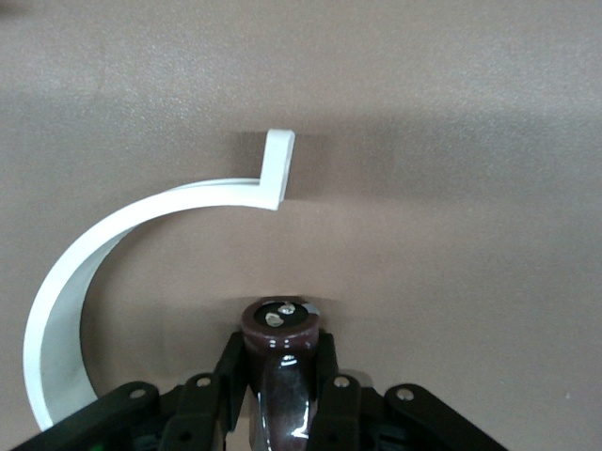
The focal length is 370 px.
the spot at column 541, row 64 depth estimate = 12.8 centimetres
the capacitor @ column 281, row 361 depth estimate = 13.1 centimetres
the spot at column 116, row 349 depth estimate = 16.2 centimetres
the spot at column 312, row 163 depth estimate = 13.8 centimetres
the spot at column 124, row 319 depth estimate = 15.7 centimetres
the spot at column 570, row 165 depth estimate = 13.8 centimetres
